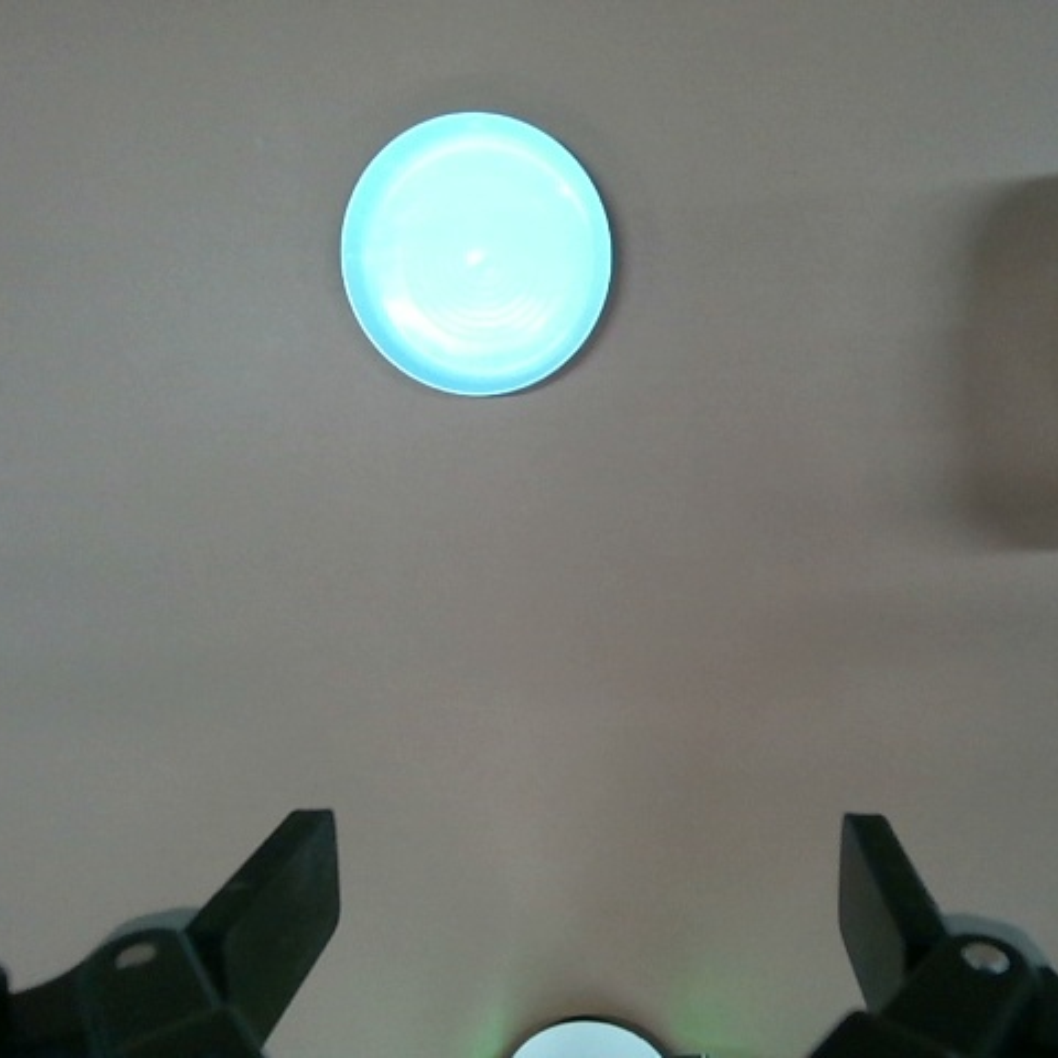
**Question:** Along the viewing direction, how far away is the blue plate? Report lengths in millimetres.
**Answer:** 585 mm

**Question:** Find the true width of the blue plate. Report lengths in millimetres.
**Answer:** 184 mm

